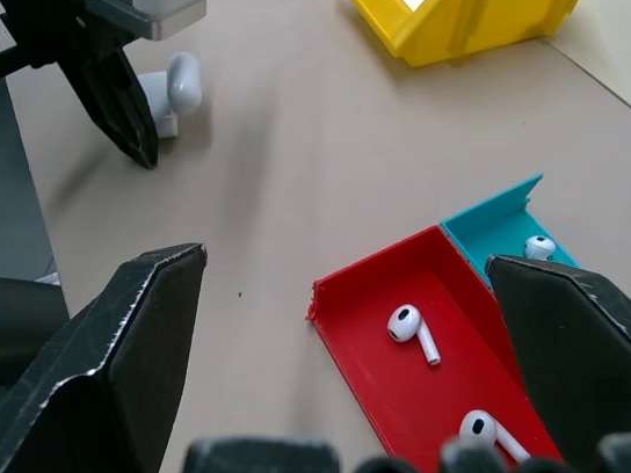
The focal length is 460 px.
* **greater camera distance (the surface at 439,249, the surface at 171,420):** the surface at 439,249
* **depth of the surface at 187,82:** 27.3 cm
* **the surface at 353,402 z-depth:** 20.5 cm
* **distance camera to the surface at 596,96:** 32.3 cm
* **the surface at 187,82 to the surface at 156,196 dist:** 7.1 cm
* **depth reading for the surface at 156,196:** 26.6 cm
